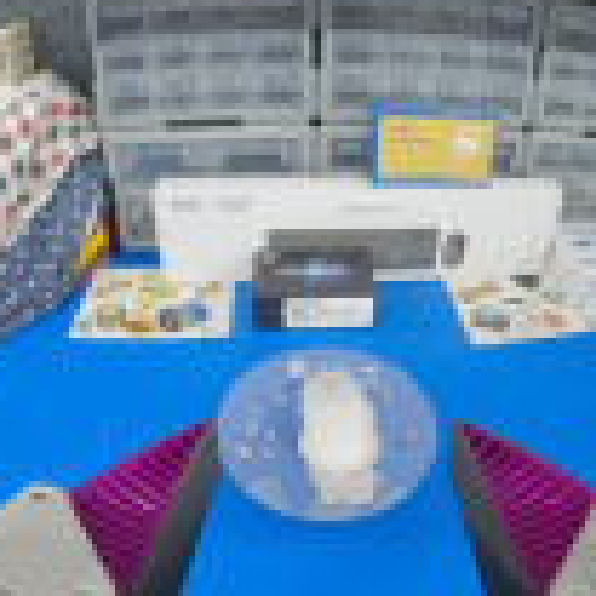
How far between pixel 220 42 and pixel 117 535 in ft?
1.869

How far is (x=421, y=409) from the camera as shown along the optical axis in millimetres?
493

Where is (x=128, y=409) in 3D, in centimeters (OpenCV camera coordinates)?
(-17.8, 12.1, 50.2)

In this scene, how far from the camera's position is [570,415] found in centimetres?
47.3

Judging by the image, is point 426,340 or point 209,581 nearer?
point 209,581

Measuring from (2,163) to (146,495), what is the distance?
58.0 centimetres

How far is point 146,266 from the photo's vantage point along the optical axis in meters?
0.704

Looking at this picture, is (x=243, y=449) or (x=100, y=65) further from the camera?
(x=100, y=65)

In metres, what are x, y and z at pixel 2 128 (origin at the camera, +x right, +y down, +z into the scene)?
(-0.389, -0.205, 0.542)

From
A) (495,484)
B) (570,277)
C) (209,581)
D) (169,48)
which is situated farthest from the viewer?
(570,277)

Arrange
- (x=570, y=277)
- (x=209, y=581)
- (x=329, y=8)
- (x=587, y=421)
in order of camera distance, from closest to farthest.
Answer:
(x=209, y=581)
(x=587, y=421)
(x=329, y=8)
(x=570, y=277)

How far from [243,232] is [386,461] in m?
0.331

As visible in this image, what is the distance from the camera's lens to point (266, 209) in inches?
23.84

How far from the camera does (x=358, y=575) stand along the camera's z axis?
0.362 meters

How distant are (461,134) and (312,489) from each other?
41.8cm

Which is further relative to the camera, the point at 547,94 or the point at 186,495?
the point at 547,94

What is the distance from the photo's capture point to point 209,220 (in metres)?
0.614

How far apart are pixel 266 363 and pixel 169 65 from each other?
377 mm

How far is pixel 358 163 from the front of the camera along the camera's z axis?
631 millimetres

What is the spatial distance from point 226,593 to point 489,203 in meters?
0.529

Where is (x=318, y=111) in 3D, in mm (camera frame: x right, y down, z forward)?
(23, -230, 592)

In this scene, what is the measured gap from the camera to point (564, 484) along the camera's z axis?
0.349ft

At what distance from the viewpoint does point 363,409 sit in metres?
0.492
